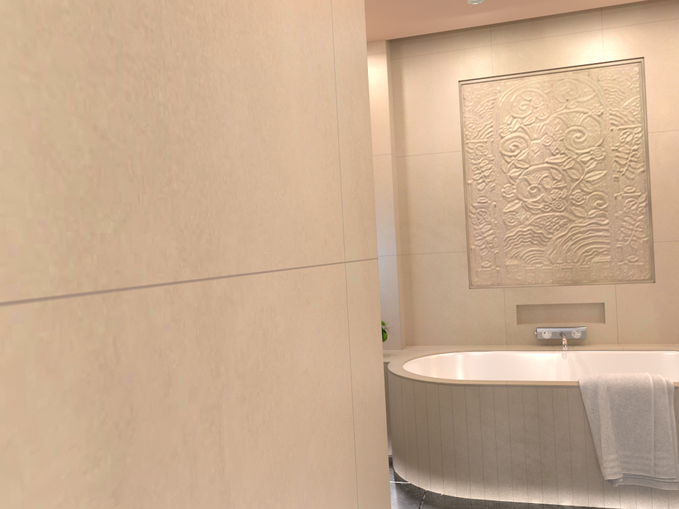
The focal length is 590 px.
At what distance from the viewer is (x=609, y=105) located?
352 cm

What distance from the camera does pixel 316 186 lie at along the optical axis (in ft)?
2.21

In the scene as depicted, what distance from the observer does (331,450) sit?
2.22ft

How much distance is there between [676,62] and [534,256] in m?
1.36

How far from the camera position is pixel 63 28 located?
293 mm

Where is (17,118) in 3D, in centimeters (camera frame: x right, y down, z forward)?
(-14, -6, 26)

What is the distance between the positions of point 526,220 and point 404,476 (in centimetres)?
172

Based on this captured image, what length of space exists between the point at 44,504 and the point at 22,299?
0.09m

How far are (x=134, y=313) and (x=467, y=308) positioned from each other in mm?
3549

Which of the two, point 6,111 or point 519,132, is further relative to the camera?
point 519,132

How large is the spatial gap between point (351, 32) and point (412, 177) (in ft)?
9.84

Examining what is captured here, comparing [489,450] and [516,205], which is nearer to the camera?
[489,450]

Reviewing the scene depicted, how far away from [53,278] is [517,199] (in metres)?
3.64

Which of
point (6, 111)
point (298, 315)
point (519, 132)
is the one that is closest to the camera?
point (6, 111)

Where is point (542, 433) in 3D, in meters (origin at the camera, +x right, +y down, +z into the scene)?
(0.91, 0.80, 2.63)

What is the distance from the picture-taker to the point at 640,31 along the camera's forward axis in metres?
3.44

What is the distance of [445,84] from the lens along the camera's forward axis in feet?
12.3

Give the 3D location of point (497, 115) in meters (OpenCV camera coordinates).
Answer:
(0.99, -0.87, 3.70)

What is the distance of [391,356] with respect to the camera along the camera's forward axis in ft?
11.5

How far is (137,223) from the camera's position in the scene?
344mm

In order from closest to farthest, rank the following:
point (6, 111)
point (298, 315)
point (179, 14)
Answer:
point (6, 111) < point (179, 14) < point (298, 315)

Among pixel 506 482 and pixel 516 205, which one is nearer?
pixel 506 482

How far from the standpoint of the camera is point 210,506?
41 cm
